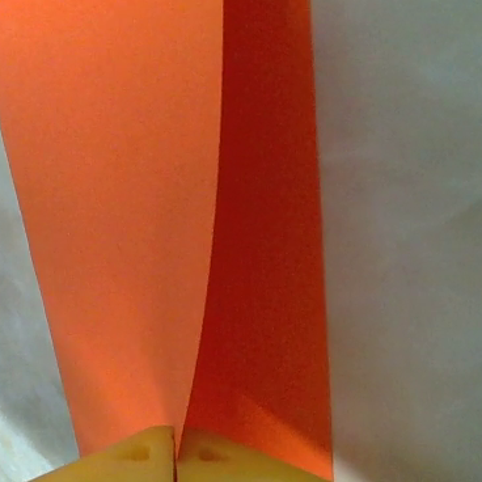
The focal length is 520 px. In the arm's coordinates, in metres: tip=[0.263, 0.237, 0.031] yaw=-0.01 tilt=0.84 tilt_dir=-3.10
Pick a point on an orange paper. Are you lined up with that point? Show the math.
Orange paper: pixel (111, 41)
Where the gripper would land if lowered vertically: (242, 402)
Gap right in the picture ≈ -0.038 m
Gap up in the picture ≈ 0.066 m
Picture right, in the arm's axes = (cos(yaw), sin(yaw)) = (cos(-0.01), sin(-0.01)) = (1.000, -0.010)
Picture up, in the arm's axes = (-sin(yaw), cos(yaw)) = (0.010, 1.000)
Move = gap right × picture right + gap up × picture up = -0.038 × (1.000, -0.010) + 0.066 × (0.010, 1.000) = (-0.037, 0.066) m
Target = tip + move = (0.263, 0.237) + (-0.037, 0.066) = (0.226, 0.303) m
Length of the move = √((-0.037)² + 0.066²) = 0.076 m
Lined up (within 0.02 m)? 0.076 ≥ 0.02, so no
